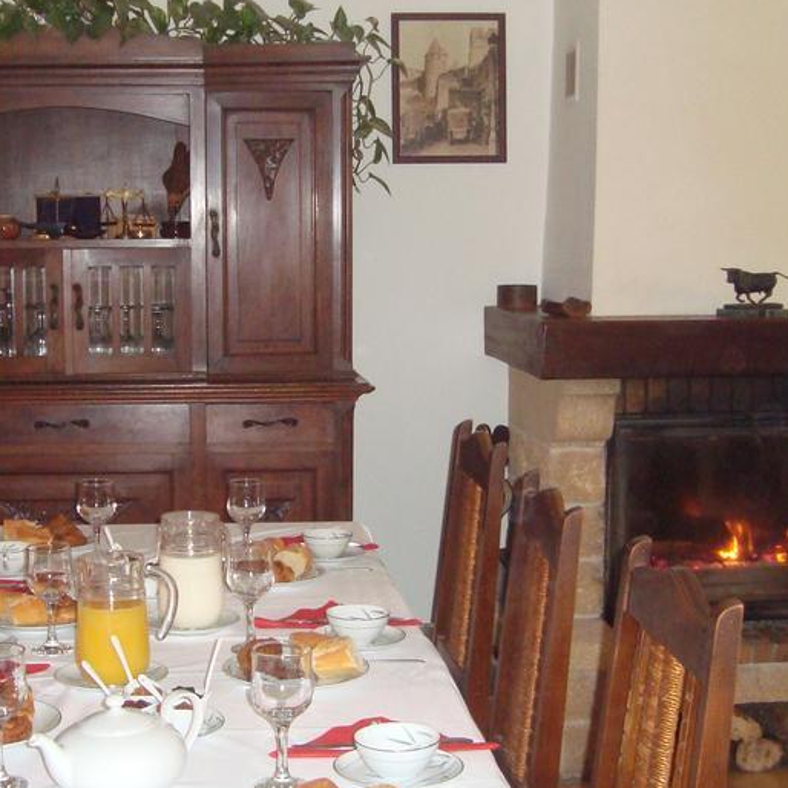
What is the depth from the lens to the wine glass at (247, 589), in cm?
215.8
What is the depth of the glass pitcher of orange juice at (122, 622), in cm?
197.1
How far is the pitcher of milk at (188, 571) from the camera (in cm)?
228.3
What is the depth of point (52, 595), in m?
2.225
